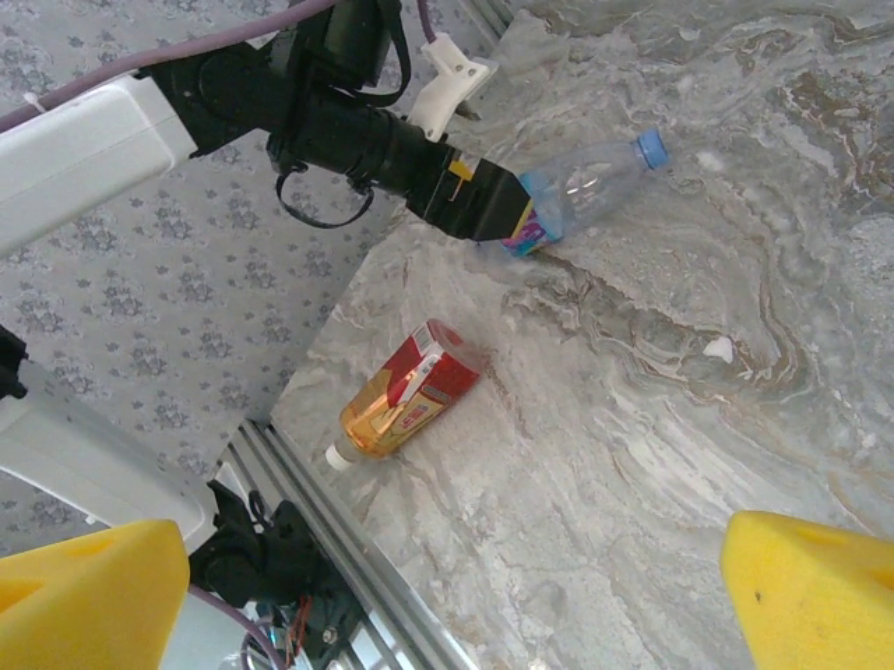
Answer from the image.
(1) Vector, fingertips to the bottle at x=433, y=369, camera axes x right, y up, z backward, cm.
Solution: [-1.5, 0.5, -39.7]
